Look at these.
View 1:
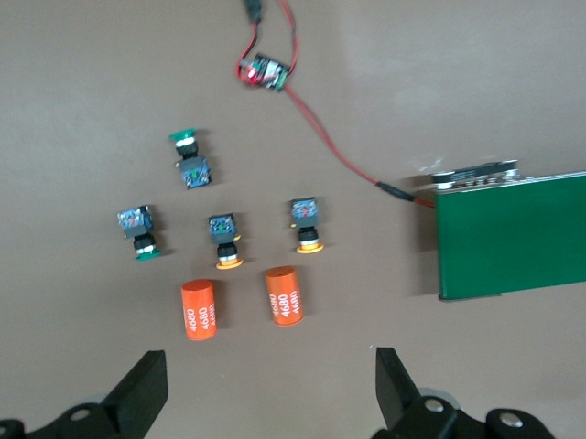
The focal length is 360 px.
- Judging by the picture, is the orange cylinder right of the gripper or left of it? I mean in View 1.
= left
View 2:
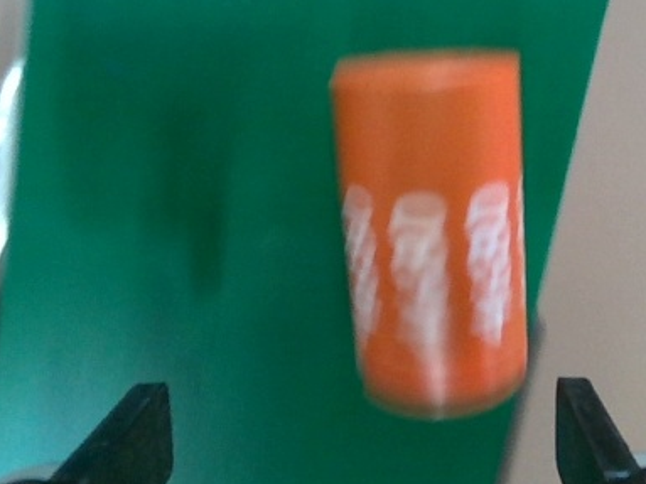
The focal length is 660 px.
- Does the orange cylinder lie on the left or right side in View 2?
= right
